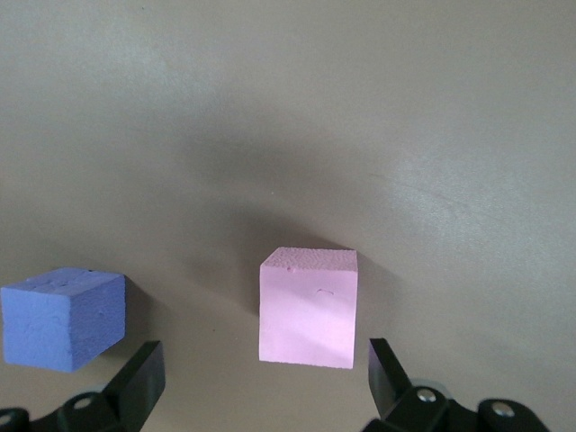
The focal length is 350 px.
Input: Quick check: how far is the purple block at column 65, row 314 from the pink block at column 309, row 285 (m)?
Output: 0.174 meters.
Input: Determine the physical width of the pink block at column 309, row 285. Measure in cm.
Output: 5.9 centimeters.
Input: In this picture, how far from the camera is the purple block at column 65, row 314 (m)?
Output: 0.243 meters.
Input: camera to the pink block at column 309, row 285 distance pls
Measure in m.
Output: 0.214 meters.
